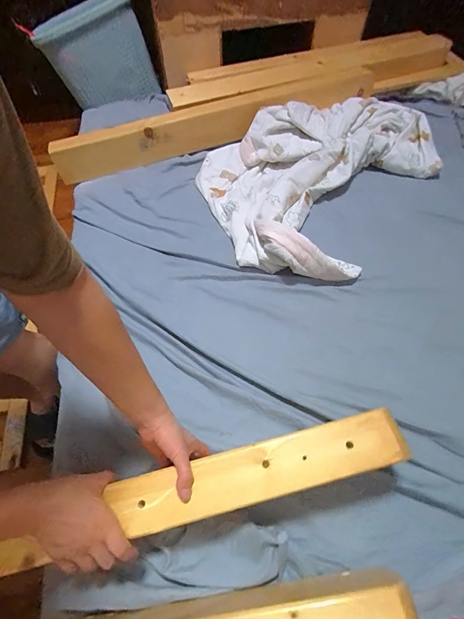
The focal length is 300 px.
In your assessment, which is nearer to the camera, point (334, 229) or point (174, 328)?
point (174, 328)

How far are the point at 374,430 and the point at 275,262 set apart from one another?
0.395 metres

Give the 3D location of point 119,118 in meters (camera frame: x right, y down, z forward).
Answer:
(-0.454, -0.770, 1.218)

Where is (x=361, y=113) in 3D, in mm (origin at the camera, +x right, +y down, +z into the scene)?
(398, -602, 931)

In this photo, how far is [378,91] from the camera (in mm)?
1098

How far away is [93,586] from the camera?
1.363 feet

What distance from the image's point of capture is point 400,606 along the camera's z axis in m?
0.325

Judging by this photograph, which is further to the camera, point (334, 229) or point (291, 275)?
point (334, 229)

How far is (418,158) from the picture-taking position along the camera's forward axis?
2.913 ft

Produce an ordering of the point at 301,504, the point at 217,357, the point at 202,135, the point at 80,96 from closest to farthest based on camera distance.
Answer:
the point at 301,504 < the point at 217,357 < the point at 202,135 < the point at 80,96

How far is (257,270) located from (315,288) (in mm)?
141

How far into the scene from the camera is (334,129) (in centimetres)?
88.0

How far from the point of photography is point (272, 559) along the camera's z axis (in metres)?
0.419

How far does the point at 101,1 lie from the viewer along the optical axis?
1.143 metres

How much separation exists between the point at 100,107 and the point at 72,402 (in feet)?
3.942

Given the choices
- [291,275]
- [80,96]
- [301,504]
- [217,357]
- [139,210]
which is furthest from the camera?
[80,96]

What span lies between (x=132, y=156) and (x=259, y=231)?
516 mm

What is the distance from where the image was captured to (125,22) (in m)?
1.118

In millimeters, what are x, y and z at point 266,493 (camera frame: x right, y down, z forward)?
(44, 241, 396)

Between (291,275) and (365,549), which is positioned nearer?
(365,549)

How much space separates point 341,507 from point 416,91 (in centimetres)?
143.8

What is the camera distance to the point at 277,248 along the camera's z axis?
0.652 meters

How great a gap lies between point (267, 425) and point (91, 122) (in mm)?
1393
